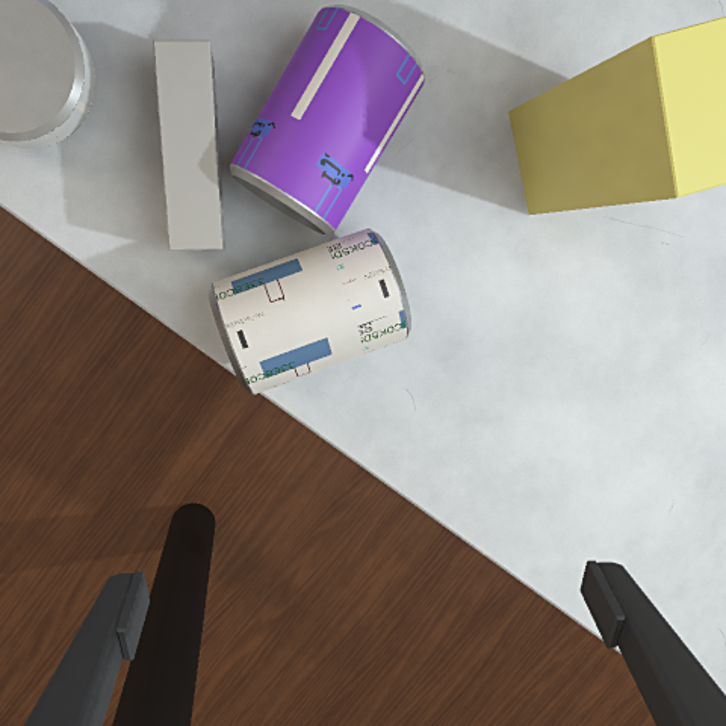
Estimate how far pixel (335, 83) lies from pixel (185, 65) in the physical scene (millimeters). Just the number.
87

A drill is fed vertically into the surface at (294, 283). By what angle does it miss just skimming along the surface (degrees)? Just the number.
53

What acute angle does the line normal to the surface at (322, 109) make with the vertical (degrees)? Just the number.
10

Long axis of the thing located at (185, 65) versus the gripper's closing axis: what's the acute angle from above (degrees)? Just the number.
89

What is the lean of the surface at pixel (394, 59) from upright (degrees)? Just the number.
69

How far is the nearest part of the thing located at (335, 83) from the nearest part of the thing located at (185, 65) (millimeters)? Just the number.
7

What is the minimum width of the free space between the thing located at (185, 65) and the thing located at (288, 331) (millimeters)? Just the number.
17

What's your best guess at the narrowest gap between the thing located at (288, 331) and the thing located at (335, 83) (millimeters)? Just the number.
4

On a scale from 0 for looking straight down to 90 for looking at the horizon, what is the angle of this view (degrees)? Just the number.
14

